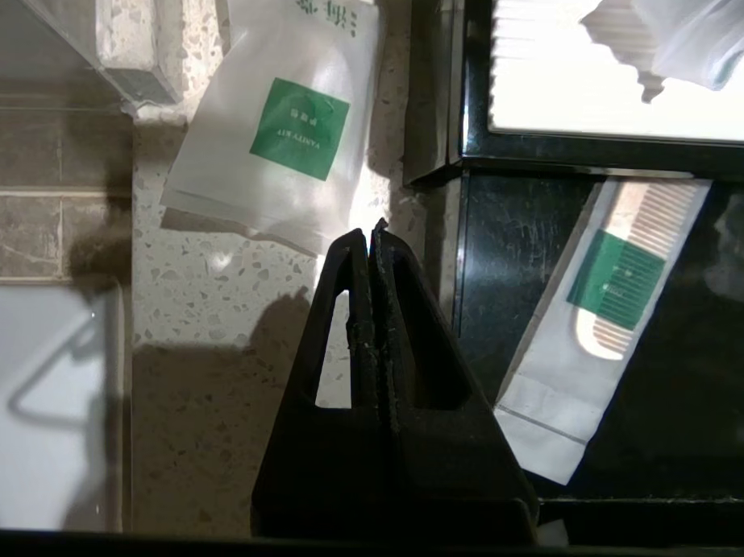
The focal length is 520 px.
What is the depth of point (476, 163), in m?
0.140
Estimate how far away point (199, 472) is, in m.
0.199
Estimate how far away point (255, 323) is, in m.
0.199
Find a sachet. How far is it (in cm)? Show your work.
Position in the image: (283, 150)
Opposite edges: (208, 86), (367, 134)
Size in the image = sqrt((367 - 208)^2 + (134 - 86)^2) = 166 px
Physical size: about 5.8 cm
Depth = focal length * physical size / size in the image = 520 * 5.8 / 166 = 18.2 cm
